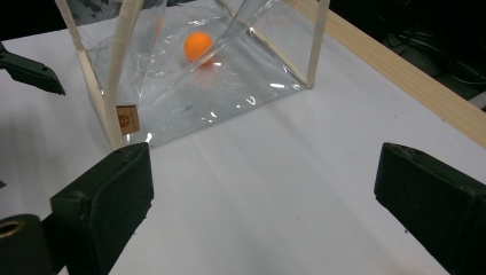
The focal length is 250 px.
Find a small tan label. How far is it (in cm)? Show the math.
Pixel: (126, 120)
Endpoints: (120, 120), (137, 117)
Size in pixels = √((137 − 120)² + (120 − 117)²) = 17 px
True size ≈ 1.6 cm
Distance = focal length × true size / size in pixels = 250 × 1.6 / 17 = 23.5 cm
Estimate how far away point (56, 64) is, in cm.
32.7
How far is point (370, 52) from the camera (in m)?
0.423
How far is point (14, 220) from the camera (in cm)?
5.0
